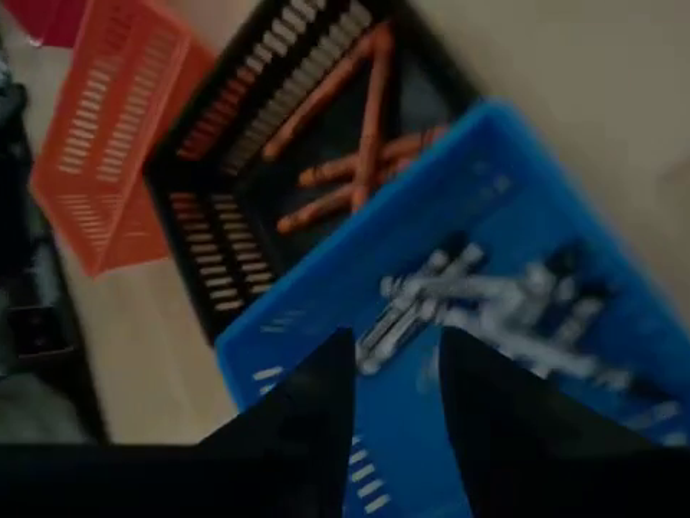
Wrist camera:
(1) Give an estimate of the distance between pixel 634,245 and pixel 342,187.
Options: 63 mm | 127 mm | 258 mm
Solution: 127 mm
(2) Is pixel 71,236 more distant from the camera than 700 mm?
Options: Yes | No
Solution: No
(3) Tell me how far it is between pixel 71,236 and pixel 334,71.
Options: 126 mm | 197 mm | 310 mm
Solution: 197 mm
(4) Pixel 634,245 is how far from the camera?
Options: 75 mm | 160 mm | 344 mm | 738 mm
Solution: 160 mm
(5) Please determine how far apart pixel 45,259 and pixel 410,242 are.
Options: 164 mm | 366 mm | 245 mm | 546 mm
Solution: 366 mm
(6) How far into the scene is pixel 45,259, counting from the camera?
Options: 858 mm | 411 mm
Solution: 411 mm
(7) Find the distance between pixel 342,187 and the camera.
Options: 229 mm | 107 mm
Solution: 229 mm
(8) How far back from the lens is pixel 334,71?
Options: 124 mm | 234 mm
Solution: 234 mm
